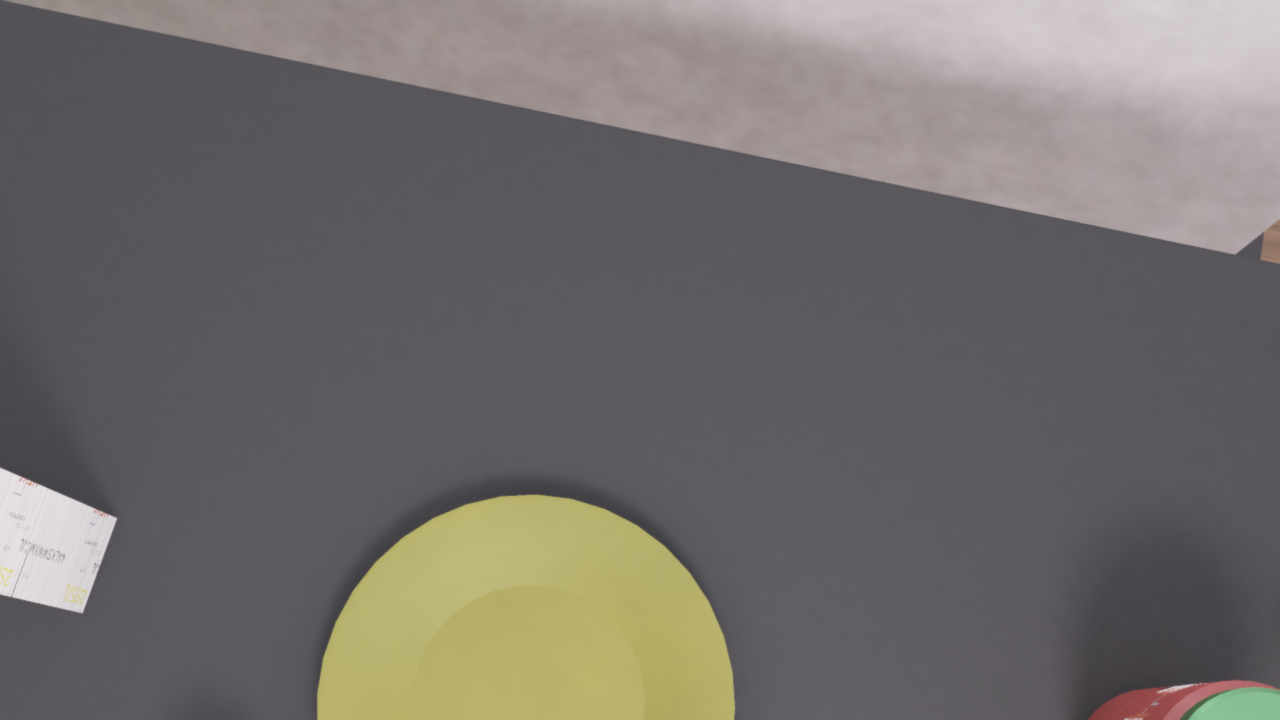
[request] how far is it the spot at column 633, row 613 to the spot at column 38, row 496
Report lengths in centimetres. Answer in a sentence.
[reply] It comes to 28.4cm.
[request] how far is it the spot at column 395, row 719 to the spot at column 383, row 386
Report lengths in centimetres. Answer in a sentence.
[reply] It comes to 16.9cm.
[request] how far is it the spot at column 741, row 600 to the spot at column 711, row 660
Report lengths in centimetres. Answer in a sentence.
[reply] It comes to 3.9cm.
[request] What distance separates the spot at column 711, row 660 from the camera, in centimetres? Tell me briefly.
[reply] Estimated at 74.8cm.
[request] Please report the distance between the lens and the spot at column 383, row 386. Report lengths in centimetres. Answer in a sentence.
[reply] I'd say 79.8cm.
[request] From this vantage point, how far off is the spot at column 741, row 600, in centimetres? Tell me briefly.
[reply] 77.3cm or so.
